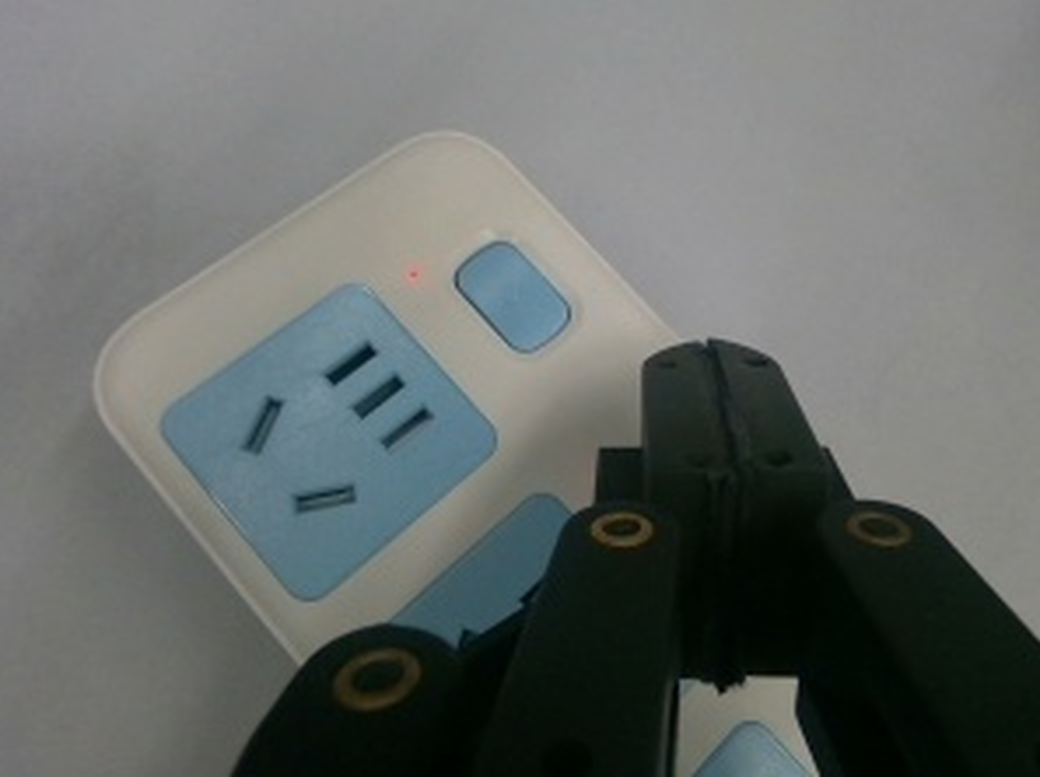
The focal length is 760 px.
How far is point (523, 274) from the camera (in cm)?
12.1
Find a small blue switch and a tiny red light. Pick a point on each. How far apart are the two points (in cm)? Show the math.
Small blue switch: at (512, 299), depth ≈ 11.9 cm
Tiny red light: at (414, 271), depth ≈ 11.8 cm
Offset across the image ≈ 1.6 cm
Depth offset = 11.9 − 11.8 = 0.1 cm
Distance = √(offset across the image² + depth offset²) = √(1.6² + 0.1²) = 1.6 cm
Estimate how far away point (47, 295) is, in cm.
13.6
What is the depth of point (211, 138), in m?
0.151
